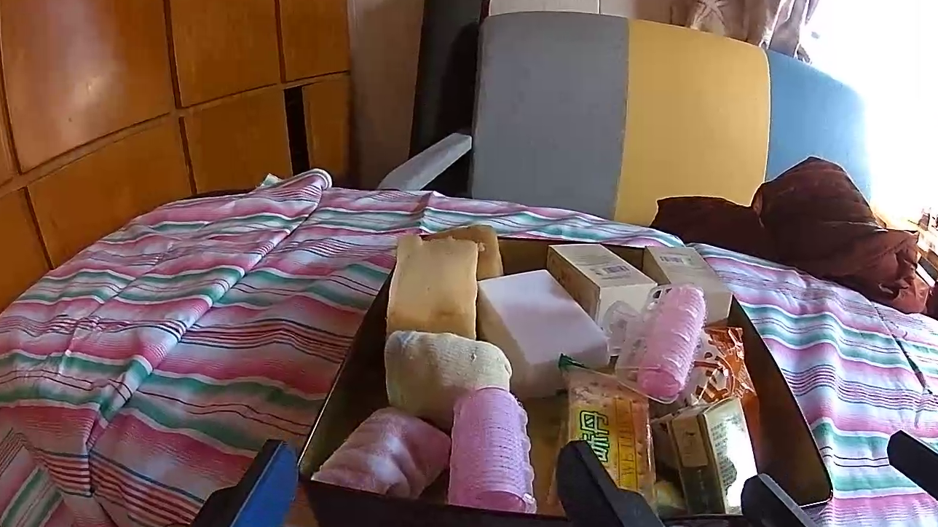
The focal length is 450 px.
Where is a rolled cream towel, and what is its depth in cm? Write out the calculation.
Location: (443, 365)
Endpoints: (386, 378), (509, 384)
Span in pixels = sqrt((509 - 386)^2 + (384 - 378)^2) = 123 px
Real span: about 6.9 cm
Depth = focal length * real span / span in pixels = 450 * 6.9 / 123 = 25.2 cm
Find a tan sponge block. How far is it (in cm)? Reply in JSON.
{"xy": [433, 287], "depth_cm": 28.4}
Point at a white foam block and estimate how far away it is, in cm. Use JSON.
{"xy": [537, 318], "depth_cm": 28.8}
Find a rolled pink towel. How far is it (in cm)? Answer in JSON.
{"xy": [388, 460], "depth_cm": 19.7}
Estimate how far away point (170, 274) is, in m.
0.472
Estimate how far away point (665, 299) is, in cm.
23.4
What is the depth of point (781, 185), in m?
0.495
